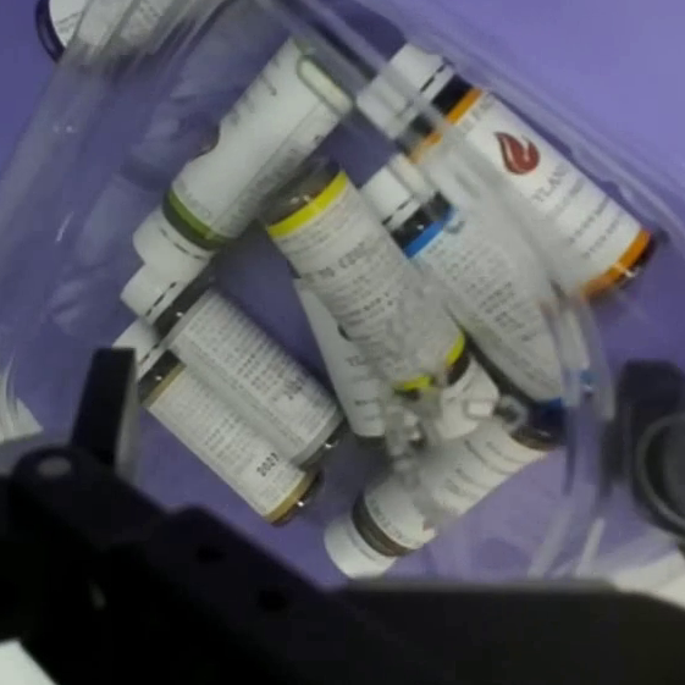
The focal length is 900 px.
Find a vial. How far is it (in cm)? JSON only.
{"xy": [238, 360], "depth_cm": 26.6}
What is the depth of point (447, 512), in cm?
25.2
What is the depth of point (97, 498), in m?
0.109
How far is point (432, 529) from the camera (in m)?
0.254
